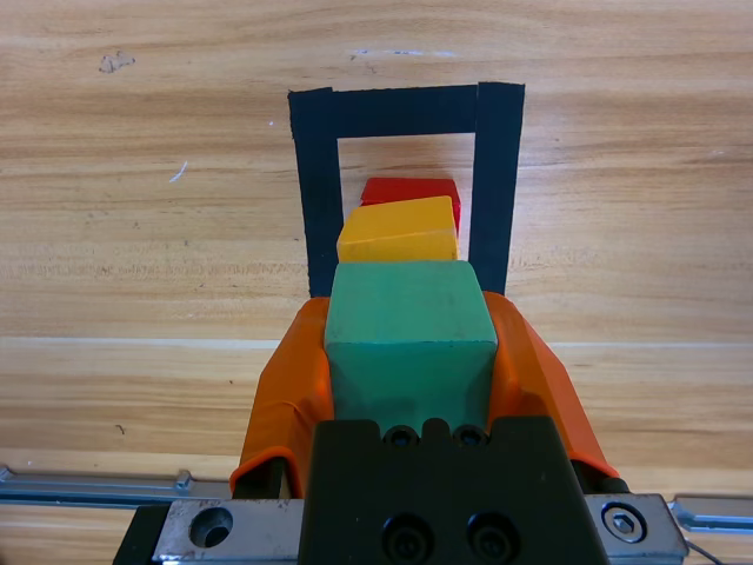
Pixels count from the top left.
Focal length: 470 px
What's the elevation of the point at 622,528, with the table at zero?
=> 17.0 centimeters
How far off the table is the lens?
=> 21.8 centimeters
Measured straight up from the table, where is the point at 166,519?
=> 16.9 centimeters
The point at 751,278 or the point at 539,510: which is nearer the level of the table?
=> The point at 751,278
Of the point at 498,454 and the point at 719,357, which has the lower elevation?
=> The point at 719,357
